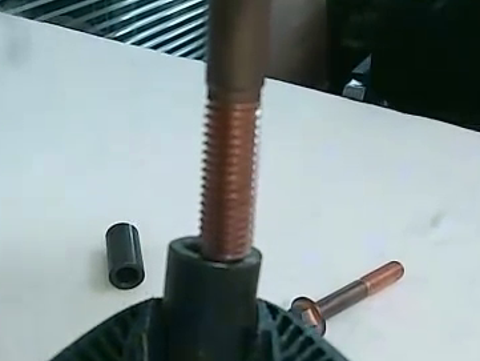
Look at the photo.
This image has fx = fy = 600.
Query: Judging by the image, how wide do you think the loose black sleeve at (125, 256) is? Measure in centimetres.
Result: 1.8 cm
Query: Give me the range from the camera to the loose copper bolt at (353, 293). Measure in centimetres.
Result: 29.2 cm
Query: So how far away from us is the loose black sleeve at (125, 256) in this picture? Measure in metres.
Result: 0.308 m
